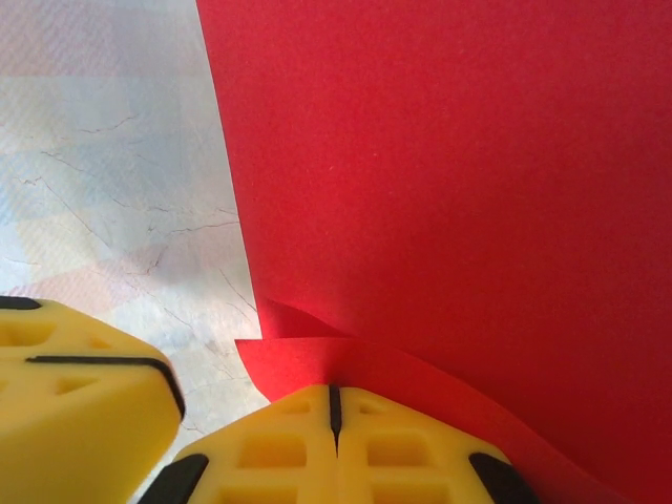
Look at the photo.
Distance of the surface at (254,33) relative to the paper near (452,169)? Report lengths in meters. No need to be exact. about 0.05 m
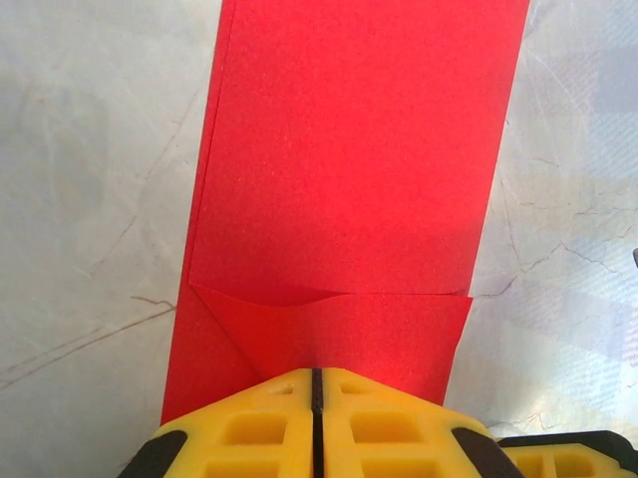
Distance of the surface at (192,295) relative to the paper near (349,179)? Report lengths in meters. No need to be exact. about 0.04 m
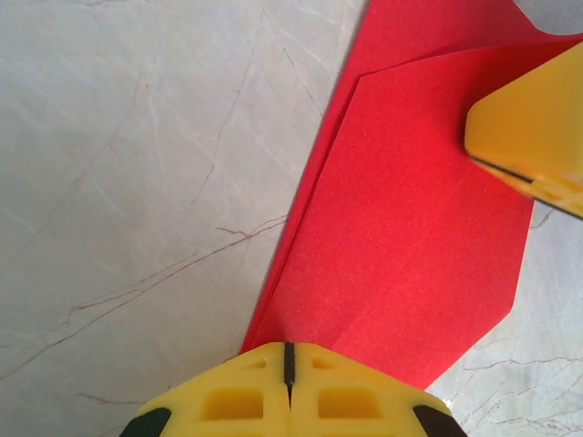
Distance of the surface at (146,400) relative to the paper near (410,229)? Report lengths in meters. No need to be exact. about 0.08 m
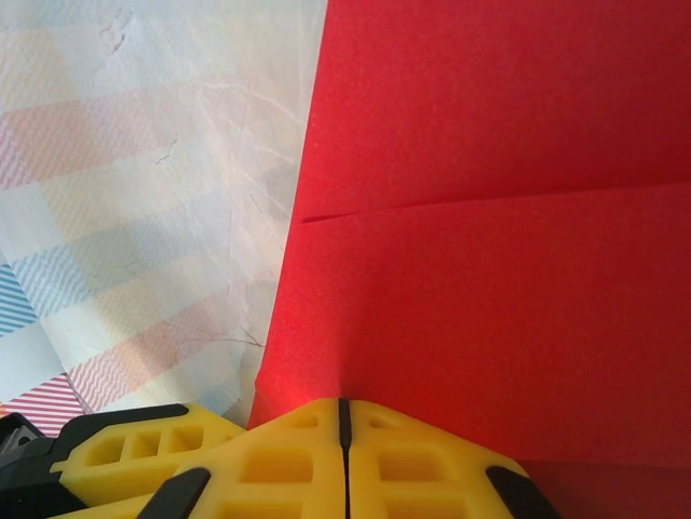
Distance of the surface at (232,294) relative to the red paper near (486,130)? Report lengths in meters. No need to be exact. about 0.08 m
